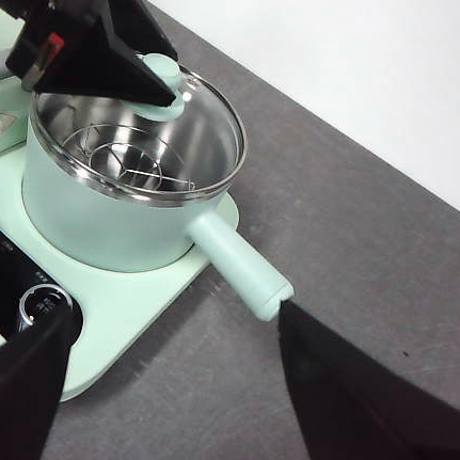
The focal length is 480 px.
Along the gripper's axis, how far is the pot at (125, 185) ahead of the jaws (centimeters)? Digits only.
17.4
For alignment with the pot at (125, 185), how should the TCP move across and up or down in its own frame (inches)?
left by 1.2, down by 1.0
